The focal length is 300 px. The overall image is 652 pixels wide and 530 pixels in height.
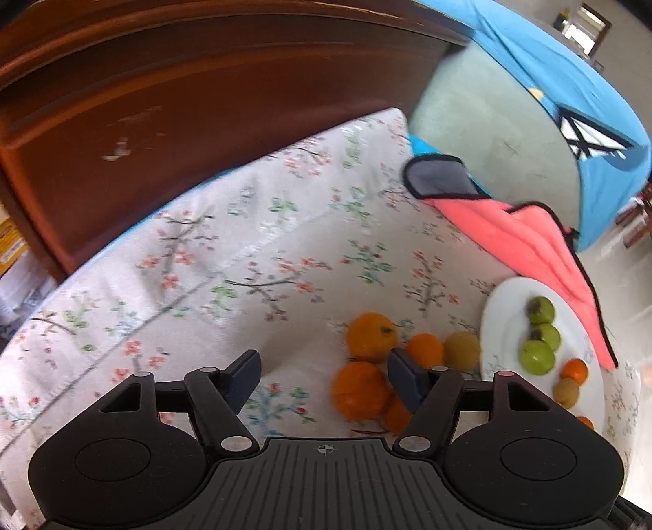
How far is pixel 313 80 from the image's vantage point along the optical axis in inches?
7.55

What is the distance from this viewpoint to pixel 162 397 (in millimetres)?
80

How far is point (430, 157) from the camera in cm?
29.6

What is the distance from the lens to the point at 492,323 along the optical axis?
0.714 feet

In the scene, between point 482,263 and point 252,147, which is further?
point 482,263

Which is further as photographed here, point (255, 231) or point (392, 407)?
point (255, 231)

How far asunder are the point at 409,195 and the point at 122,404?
0.976 feet

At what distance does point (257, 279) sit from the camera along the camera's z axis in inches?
7.81

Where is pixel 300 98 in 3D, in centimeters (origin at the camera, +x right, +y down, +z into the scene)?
(-2.0, -13.8, 19.9)

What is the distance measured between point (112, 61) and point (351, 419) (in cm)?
21.7

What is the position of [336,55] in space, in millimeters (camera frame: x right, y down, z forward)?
(7, -171, 183)

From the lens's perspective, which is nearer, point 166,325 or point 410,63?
point 166,325

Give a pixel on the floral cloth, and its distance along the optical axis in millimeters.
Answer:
(245,265), 202 millimeters

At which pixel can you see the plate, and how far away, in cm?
[501,326], 22.3 cm

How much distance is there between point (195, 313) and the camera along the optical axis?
0.174m

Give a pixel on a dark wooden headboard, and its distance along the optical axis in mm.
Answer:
(163, 135), 140 mm

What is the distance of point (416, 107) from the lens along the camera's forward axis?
36.3 cm

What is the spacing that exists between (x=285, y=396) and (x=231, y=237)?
0.364 feet

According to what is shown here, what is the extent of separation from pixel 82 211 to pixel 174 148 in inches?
2.65

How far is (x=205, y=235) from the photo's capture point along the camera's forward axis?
0.189m
